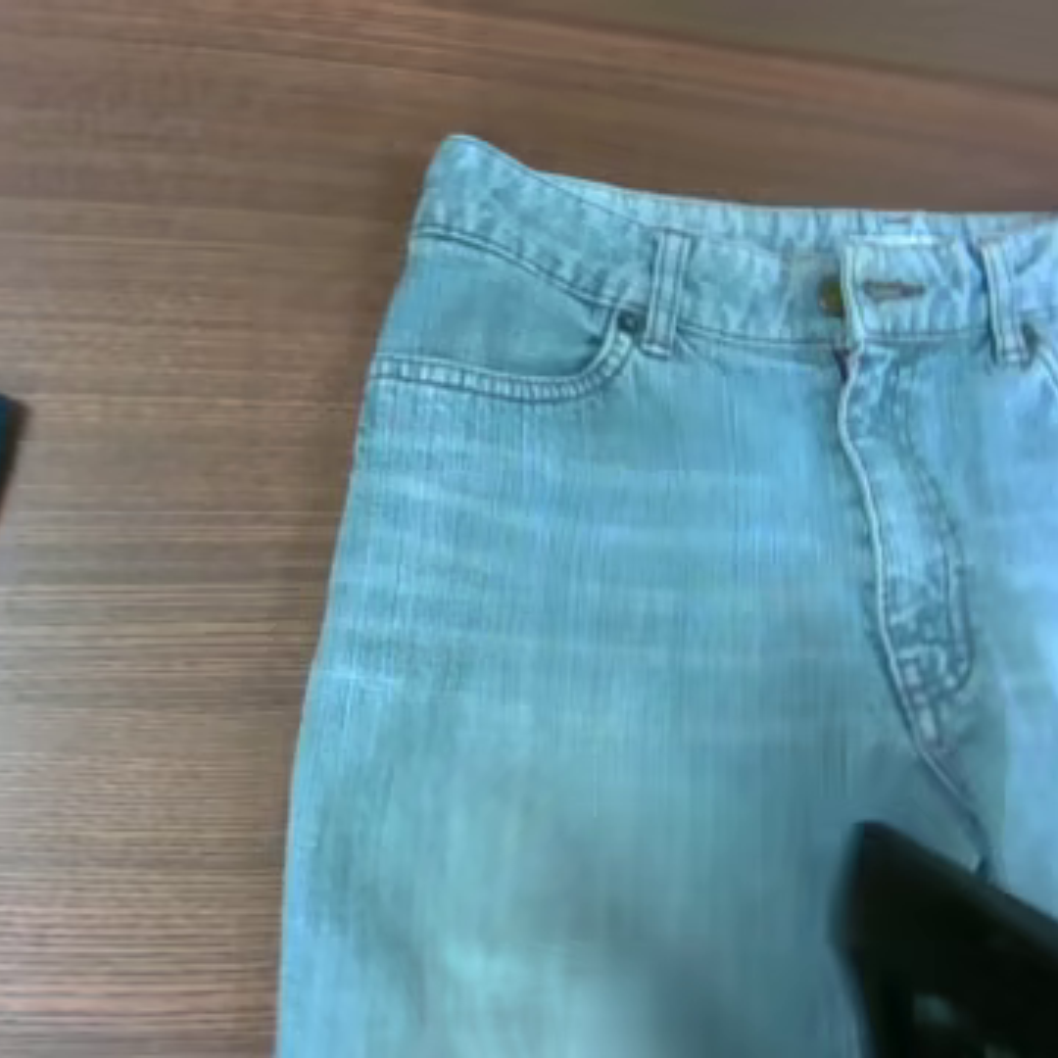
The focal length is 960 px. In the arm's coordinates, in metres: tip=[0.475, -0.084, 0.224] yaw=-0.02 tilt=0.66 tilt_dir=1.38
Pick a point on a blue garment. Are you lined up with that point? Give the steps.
Blue garment: at (841, 518)
Going straight down, the gripper lands at: (306, 766)
Error right in the picture ≈ 0.199 m
Error up in the picture ≈ 0.090 m
Picture right, in the arm's axes = (cos(yaw), sin(yaw)) = (cos(-0.02), sin(-0.02)) = (1.000, -0.020)
Picture up, in the arm's axes = (-sin(yaw), cos(yaw)) = (0.020, 1.000)
Move = error right · picture right + error up · picture up = 0.199 · (1.000, -0.020) + 0.090 · (0.020, 1.000) = (0.201, 0.086) m
Target = tip + move = (0.475, -0.084) + (0.201, 0.086) = (0.676, 0.002) m
Length of the move = √(0.201² + 0.086²) = 0.219 m
Lined up (within 0.02 m)? 0.219 ≥ 0.02, so no
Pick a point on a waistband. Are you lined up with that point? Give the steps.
Waistband: at (762, 274)
Going straight down, the gripper lands at: (306, 766)
Error right in the picture ≈ 0.172 m
Error up in the picture ≈ 0.185 m
Picture right, in the arm's axes = (cos(yaw), sin(yaw)) = (cos(-0.02), sin(-0.02)) = (1.000, -0.020)
Picture up, in the arm's axes = (-sin(yaw), cos(yaw)) = (0.020, 1.000)
Move = error right · picture right + error up · picture up = 0.172 · (1.000, -0.020) + 0.185 · (0.020, 1.000) = (0.176, 0.182) m
Target = tip + move = (0.475, -0.084) + (0.176, 0.182) = (0.651, 0.098) m
Length of the move = √(0.176² + 0.182²) = 0.253 m
Lined up (within 0.02 m)? 0.253 ≥ 0.02, so no
